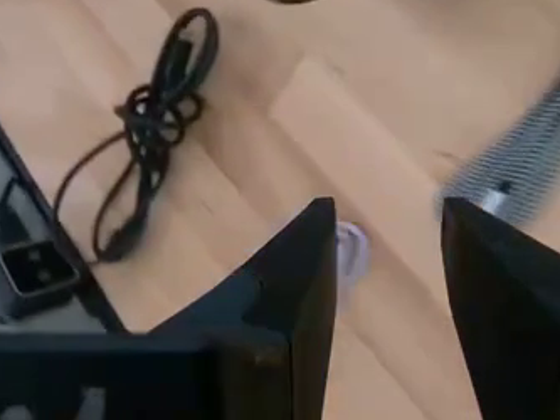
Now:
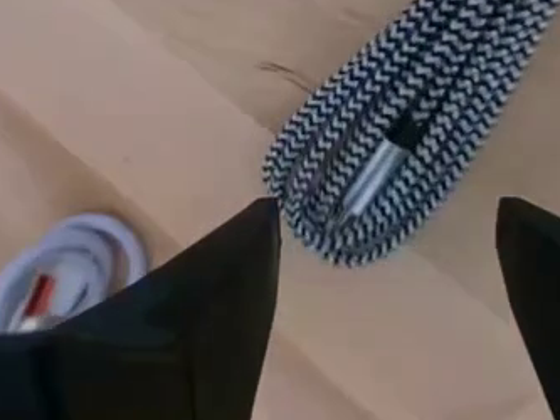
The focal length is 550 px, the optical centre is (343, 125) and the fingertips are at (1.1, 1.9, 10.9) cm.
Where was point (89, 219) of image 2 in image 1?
[346, 224]
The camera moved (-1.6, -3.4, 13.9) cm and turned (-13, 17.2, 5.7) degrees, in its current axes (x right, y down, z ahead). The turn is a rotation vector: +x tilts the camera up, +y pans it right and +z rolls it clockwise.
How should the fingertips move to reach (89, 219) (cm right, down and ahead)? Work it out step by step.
Same point in image 1: (346, 224)
Lens distortion: small
Without the rotation = (346, 224) rotated by (13, -17.2, -5.7) degrees = (181, 107)
Shift in y = 107 - 219 = -112 px
Pixels from centre = 107 - 125 = -18 px
Depth = (focal length * move down - pixels from centre * move ahead) / shift = (550 * (-3.4) - (-18) * 13.9) / (-112) = (-1870 - (-250.2)) / (-112) = -1619.8 / (-112) = 14.5 cm
Right of the camera = (x - centre x) * depth / focal length = (89 - 343) * 14.5 / 550 = -6.7 cm
Down from the camera = (y - centre y) * depth / focal length = (219 - 125) * 14.5 / 550 = 2.5 cm
From the fingertips = (right, down, depth) - fingertips = (-6.7, 2.5, 14.5) - (1.1, 1.9, 10.9) = (-7.8, 0.6, 3.6) cm
Between the fingers? no
